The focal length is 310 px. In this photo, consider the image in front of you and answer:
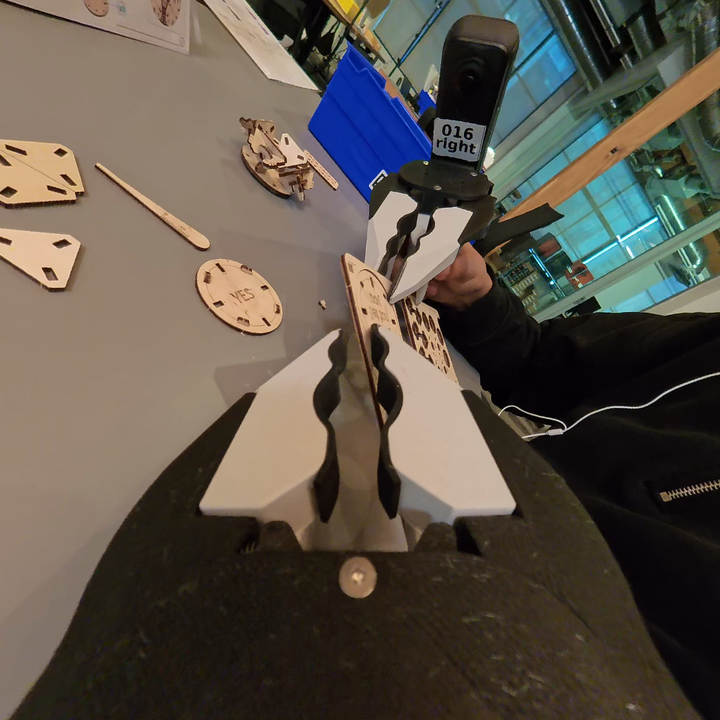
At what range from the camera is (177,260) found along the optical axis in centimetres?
17.1

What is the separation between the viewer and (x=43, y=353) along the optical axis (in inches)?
4.33

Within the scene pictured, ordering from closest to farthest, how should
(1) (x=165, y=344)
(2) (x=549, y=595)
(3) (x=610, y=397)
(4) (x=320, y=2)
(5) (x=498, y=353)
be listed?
(2) (x=549, y=595), (1) (x=165, y=344), (3) (x=610, y=397), (5) (x=498, y=353), (4) (x=320, y=2)

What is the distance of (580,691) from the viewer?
39 mm

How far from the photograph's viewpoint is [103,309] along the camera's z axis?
13.1cm

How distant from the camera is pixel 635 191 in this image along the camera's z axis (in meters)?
4.71

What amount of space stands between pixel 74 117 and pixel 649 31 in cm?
549.2

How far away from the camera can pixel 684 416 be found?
253 mm

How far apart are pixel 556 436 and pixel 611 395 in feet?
0.22

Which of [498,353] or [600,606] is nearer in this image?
[600,606]

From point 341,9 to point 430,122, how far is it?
8.691 feet

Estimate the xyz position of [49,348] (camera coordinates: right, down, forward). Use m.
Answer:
(-0.109, -0.004, 0.112)

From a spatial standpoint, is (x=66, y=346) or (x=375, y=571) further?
(x=66, y=346)

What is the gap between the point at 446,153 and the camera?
26.0 cm

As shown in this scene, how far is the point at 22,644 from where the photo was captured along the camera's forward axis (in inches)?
3.04

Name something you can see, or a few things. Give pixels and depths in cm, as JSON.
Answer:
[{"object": "table", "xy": [111, 394], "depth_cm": 11.8}]

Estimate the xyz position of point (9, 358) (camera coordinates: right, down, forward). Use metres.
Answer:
(-0.113, 0.000, 0.103)

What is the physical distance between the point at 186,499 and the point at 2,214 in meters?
0.14
